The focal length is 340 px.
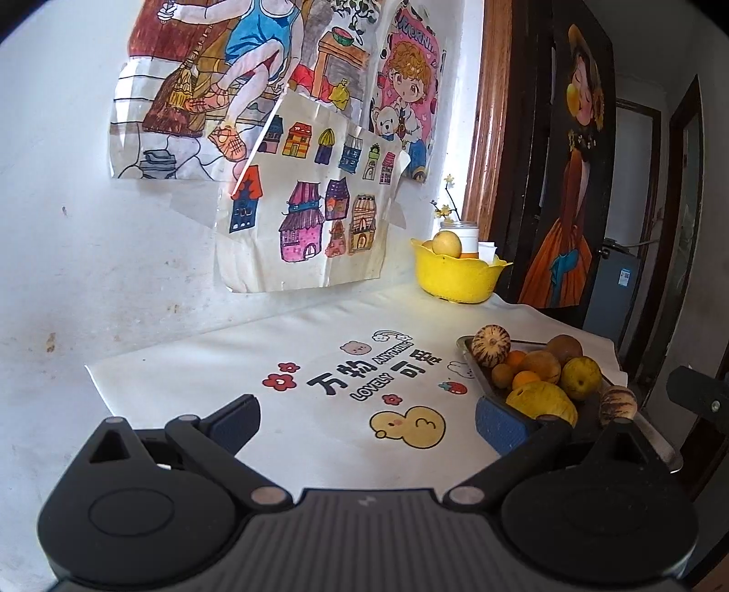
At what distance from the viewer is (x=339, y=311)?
51.5 cm

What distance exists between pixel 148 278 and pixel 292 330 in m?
0.19

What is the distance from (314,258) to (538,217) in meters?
0.81

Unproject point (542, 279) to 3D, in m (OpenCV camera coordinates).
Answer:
(0.612, -0.129, 1.069)

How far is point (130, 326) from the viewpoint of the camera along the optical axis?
28.3cm

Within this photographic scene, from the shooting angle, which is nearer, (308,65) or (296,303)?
(308,65)

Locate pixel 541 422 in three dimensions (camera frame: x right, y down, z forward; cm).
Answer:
(5.3, 3.3, 9.0)

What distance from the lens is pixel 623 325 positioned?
1.63 m

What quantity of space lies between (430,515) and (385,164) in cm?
58.6

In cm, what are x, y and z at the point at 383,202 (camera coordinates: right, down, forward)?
(2.9, -20.5, 58.5)

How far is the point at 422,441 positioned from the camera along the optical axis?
0.25m

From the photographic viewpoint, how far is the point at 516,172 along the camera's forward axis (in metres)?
0.84

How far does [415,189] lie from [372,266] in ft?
0.68

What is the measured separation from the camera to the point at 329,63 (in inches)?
14.59

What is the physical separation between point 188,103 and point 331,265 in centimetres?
31.2

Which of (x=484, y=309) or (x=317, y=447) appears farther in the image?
(x=484, y=309)

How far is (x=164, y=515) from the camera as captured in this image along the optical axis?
4.6cm

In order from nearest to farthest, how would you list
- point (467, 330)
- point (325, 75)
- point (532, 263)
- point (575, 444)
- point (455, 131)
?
point (575, 444)
point (325, 75)
point (467, 330)
point (455, 131)
point (532, 263)

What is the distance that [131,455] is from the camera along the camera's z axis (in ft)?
0.21

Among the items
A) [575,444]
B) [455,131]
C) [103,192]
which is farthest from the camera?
[455,131]

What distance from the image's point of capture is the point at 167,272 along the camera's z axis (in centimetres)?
30.6

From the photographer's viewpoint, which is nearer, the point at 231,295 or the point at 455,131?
the point at 231,295

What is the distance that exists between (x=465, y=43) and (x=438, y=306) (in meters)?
0.69
